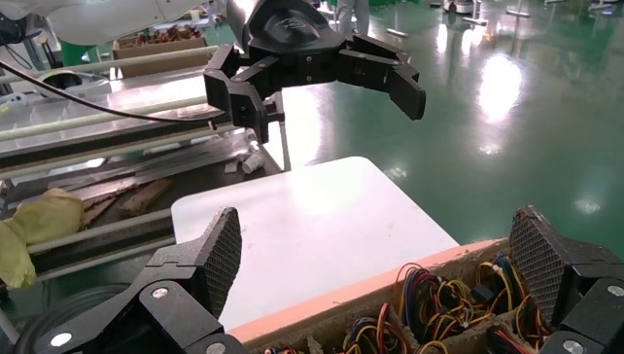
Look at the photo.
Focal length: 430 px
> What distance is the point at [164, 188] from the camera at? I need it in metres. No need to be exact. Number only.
1.66
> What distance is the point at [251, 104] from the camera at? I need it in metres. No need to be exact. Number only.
0.27
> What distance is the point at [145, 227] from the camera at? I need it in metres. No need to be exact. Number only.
1.52
